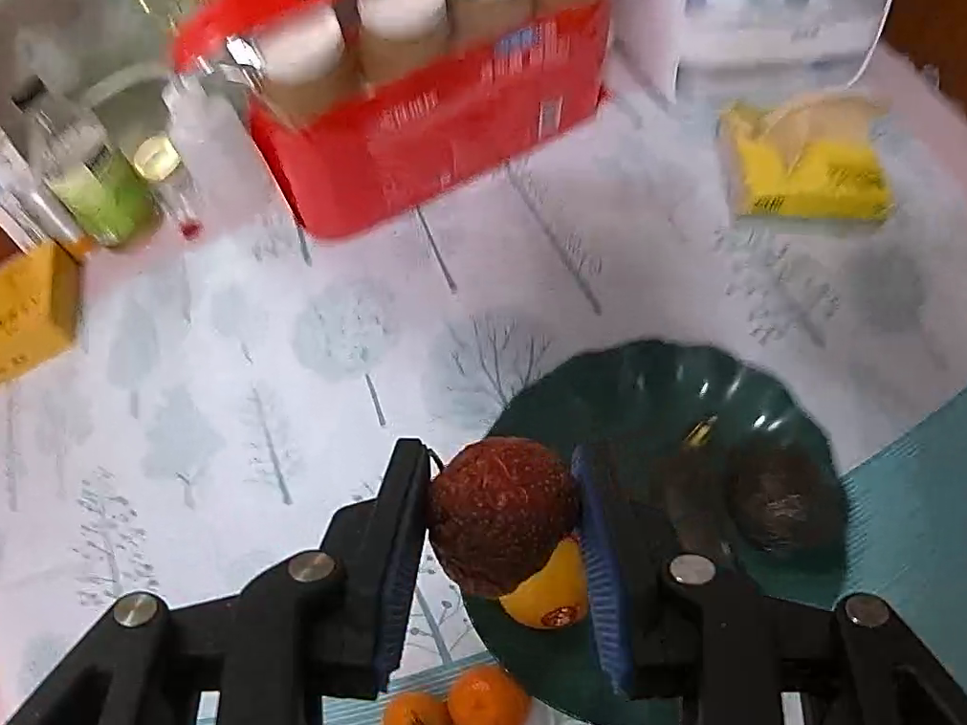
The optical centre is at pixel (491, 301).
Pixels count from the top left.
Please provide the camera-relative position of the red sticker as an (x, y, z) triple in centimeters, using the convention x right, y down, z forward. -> 3.7, 16.4, 28.0
